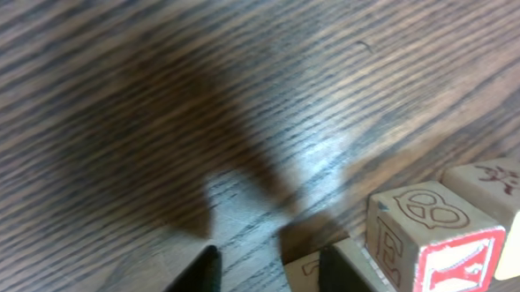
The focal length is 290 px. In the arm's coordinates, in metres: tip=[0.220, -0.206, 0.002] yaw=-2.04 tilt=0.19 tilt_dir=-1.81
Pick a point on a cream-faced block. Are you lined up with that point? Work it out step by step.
Cream-faced block: pixel (302, 269)
Spot straight below the gripper: (257, 234)
Gap right in the picture: about 0.016 m
Gap up in the picture: about -0.014 m
Picture right, in the arm's axes = (cos(yaw), sin(yaw)) = (cos(-2.04), sin(-2.04)) = (-0.452, -0.892)
Picture up, in the arm's axes = (-sin(yaw), cos(yaw)) = (0.892, -0.452)
Move = gap right * picture right + gap up * picture up = 0.016 * (-0.452, -0.892) + (-0.014) * (0.892, -0.452) = (-0.020, -0.008) m
New position = tip + move = (0.220, -0.206) + (-0.020, -0.008) = (0.200, -0.214) m
Length of the move = sqrt((-0.020)^2 + (-0.008)^2) = 0.022 m
Lined up (within 0.02 m)? 0.022 >= 0.02, so no
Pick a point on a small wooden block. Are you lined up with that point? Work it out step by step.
Small wooden block: pixel (504, 186)
Spot straight below the gripper: (257, 234)
Gap right in the picture: about 0.083 m
Gap up in the picture: about 0.022 m
Picture right, in the arm's axes = (cos(yaw), sin(yaw)) = (cos(-2.04), sin(-2.04)) = (-0.452, -0.892)
Picture up, in the arm's axes = (-sin(yaw), cos(yaw)) = (0.892, -0.452)
Move = gap right * picture right + gap up * picture up = 0.083 * (-0.452, -0.892) + 0.022 * (0.892, -0.452) = (-0.018, -0.084) m
New position = tip + move = (0.220, -0.206) + (-0.018, -0.084) = (0.202, -0.290) m
Length of the move = sqrt((-0.018)^2 + (-0.084)^2) = 0.086 m
Lined up (within 0.02 m)? 0.086 >= 0.02, so no
